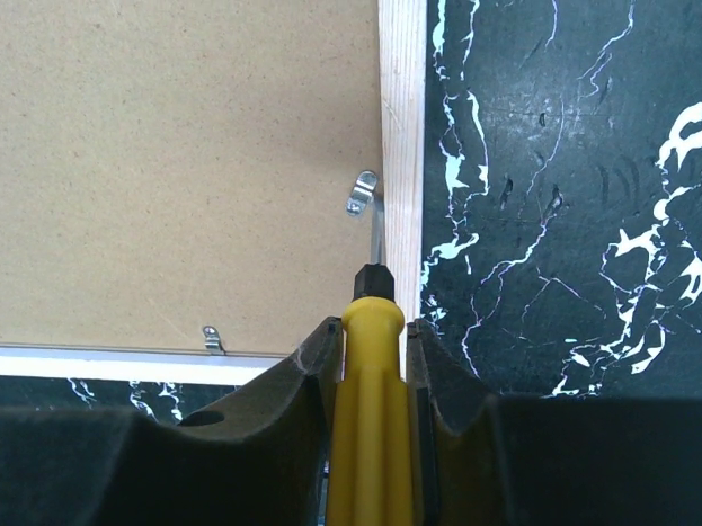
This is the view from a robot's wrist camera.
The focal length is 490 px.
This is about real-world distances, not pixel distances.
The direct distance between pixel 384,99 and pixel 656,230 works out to 13.2cm.
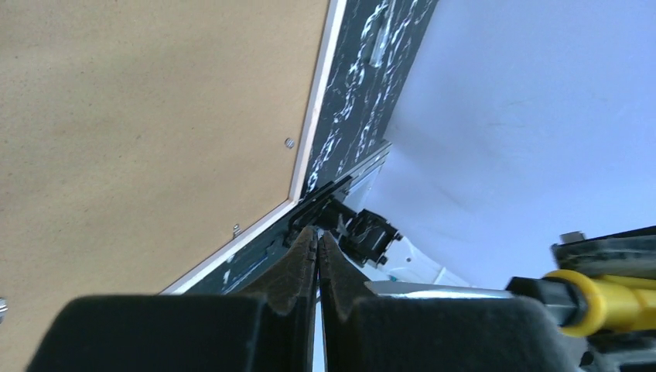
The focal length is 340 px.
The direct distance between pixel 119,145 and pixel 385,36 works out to 36.5cm.
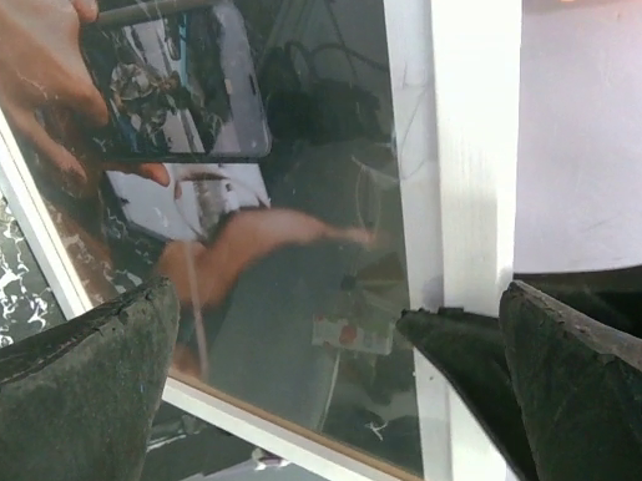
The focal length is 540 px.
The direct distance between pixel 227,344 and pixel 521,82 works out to 58.4cm.
